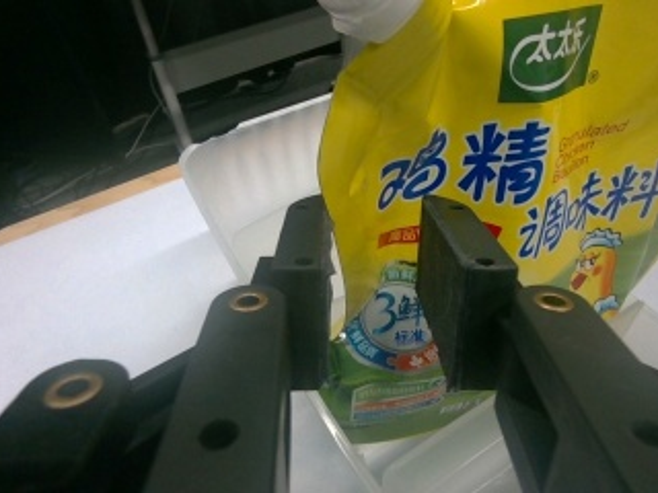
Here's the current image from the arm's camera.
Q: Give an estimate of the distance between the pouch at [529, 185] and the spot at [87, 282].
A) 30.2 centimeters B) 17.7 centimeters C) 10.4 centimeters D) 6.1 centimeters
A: A)
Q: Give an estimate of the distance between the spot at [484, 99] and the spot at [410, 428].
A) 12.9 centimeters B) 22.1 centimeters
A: A)
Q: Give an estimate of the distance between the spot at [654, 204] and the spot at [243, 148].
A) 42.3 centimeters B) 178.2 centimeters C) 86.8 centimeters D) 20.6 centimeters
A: D)
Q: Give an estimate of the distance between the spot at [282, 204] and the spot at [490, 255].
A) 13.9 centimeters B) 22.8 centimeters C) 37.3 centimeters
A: B)
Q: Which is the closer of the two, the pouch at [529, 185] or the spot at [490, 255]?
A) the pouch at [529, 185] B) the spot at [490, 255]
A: B)
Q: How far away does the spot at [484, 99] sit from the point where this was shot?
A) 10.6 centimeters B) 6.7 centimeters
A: A)
